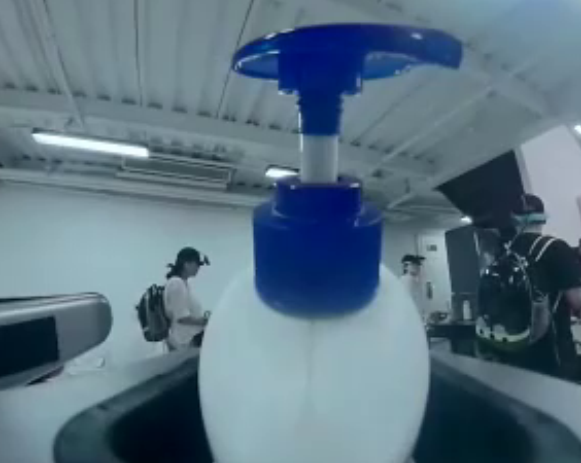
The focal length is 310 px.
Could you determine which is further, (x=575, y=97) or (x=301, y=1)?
(x=575, y=97)

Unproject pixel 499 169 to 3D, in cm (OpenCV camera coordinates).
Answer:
(256.4, -72.5, 328.7)

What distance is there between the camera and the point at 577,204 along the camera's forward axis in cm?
309.6

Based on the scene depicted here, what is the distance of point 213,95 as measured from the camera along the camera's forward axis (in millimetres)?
2565

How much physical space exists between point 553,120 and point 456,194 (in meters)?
1.885

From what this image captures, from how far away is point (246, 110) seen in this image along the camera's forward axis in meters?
2.778

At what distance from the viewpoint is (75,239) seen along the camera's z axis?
3603mm

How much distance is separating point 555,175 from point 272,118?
3395mm

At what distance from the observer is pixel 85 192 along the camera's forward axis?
373.8 centimetres

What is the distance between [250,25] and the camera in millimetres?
1815

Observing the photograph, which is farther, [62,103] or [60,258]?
[60,258]

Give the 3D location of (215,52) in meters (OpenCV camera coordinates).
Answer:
(-0.577, -1.305, 2.063)

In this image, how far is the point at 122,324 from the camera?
142.95 inches

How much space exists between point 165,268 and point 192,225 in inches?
26.25

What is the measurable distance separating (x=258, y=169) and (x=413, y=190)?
7.067 feet

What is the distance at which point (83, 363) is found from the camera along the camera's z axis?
3071 mm

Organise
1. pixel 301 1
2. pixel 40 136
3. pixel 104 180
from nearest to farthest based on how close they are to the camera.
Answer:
pixel 301 1 → pixel 40 136 → pixel 104 180
